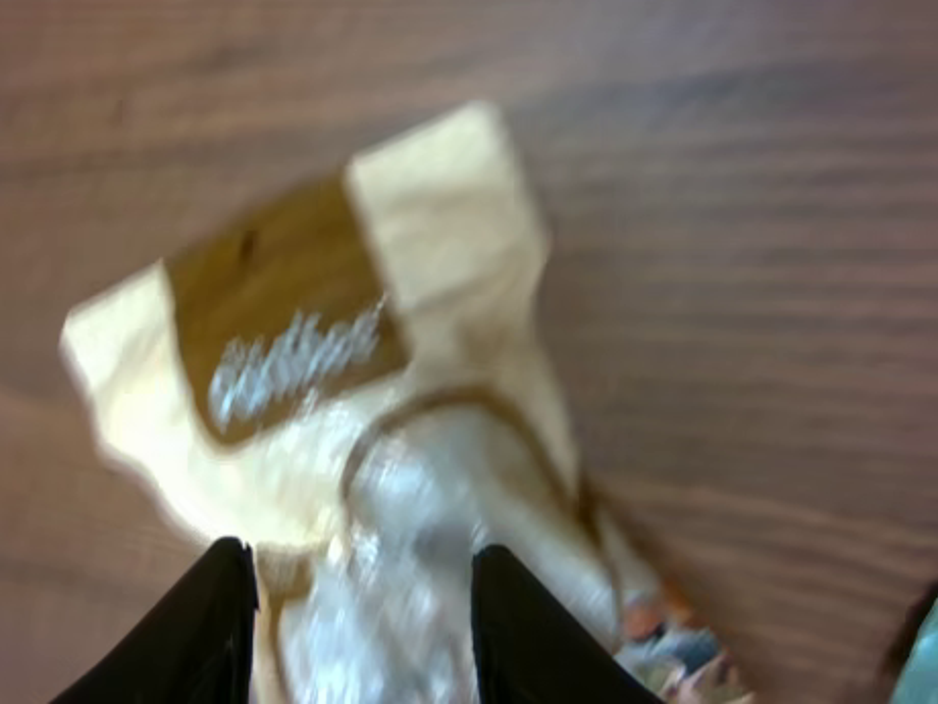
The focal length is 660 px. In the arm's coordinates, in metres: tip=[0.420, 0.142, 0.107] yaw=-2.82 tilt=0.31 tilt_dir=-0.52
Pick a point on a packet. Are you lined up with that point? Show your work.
Packet: pixel (313, 370)
Going straight down, the gripper lands at: (450, 390)
Gap right in the picture ≈ -0.039 m
Gap up in the picture ≈ 0.004 m
Picture right, in the arm's axes = (cos(yaw), sin(yaw)) = (cos(-2.82), sin(-2.82)) = (-0.949, -0.316)
Picture up, in the arm's axes = (-sin(yaw), cos(yaw)) = (0.316, -0.949)
Move = gap right × picture right + gap up × picture up = -0.039 × (-0.949, -0.316) + 0.004 × (0.316, -0.949) = (0.038, 0.009) m
Target = tip + move = (0.420, 0.142) + (0.038, 0.009) = (0.458, 0.151) m
Length of the move = √(0.038² + 0.009²) = 0.039 m
Lined up (within 0.02 m)? 0.039 ≥ 0.02, so no
